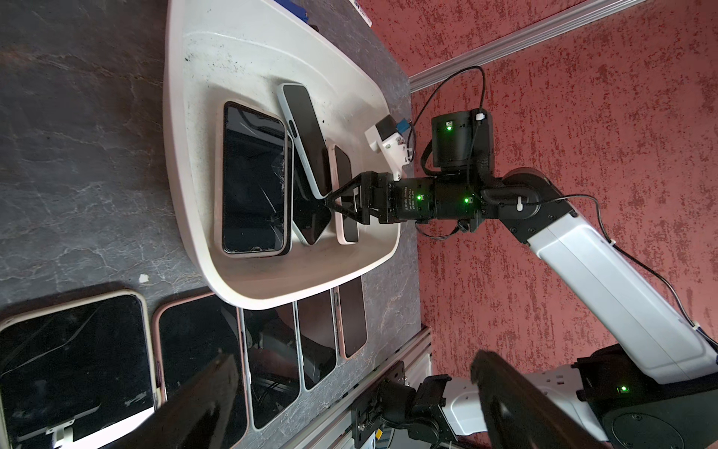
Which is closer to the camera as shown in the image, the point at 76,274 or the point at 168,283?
the point at 76,274

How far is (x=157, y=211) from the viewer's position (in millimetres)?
226

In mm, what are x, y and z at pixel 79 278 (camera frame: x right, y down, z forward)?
(-204, 38, 185)

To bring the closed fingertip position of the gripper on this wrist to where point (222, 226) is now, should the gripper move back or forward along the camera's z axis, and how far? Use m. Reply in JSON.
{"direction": "forward", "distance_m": 0.154}

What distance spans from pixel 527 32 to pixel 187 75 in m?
0.788

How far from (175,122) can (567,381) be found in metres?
0.479

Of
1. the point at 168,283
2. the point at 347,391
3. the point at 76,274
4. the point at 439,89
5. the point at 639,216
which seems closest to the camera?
the point at 76,274

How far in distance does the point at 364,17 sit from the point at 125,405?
710 millimetres

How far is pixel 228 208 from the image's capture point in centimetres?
25.3

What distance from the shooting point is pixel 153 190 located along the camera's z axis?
0.739 feet

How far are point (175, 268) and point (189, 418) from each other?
0.671 feet

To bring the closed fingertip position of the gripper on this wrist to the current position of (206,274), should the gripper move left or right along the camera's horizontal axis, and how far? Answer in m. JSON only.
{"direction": "left", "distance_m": 0.108}

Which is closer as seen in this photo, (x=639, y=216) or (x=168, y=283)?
(x=168, y=283)

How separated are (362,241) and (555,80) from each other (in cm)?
62.9

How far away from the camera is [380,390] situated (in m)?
0.480

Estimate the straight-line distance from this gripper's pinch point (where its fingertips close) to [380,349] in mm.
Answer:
478

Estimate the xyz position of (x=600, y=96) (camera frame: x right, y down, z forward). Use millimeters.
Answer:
(562, -271, 578)

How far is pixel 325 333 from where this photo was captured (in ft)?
1.248

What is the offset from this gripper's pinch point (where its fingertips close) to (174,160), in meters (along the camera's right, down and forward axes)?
(-0.126, -0.091, 0.079)

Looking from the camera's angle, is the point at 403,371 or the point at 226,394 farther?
the point at 403,371

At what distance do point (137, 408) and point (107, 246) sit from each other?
0.402 ft

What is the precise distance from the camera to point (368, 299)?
19.80 inches

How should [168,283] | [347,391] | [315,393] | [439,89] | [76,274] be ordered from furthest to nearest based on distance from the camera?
[439,89], [347,391], [315,393], [168,283], [76,274]

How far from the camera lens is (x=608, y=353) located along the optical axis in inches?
11.47

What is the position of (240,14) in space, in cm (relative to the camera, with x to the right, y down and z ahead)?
(-11.5, -19.4, 25.1)

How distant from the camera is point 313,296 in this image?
367mm

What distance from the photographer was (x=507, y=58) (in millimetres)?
687
